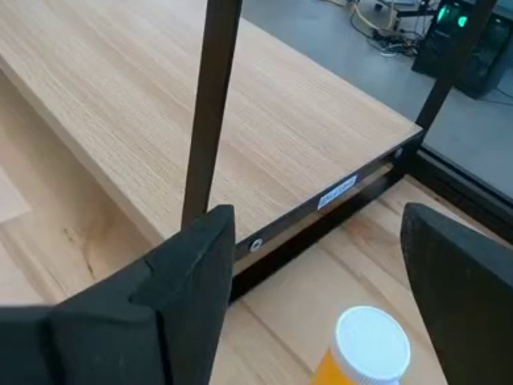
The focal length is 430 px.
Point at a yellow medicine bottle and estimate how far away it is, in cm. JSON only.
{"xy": [368, 356], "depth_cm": 14.3}
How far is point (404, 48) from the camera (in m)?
2.90
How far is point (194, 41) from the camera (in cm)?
33.6
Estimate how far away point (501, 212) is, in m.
0.28
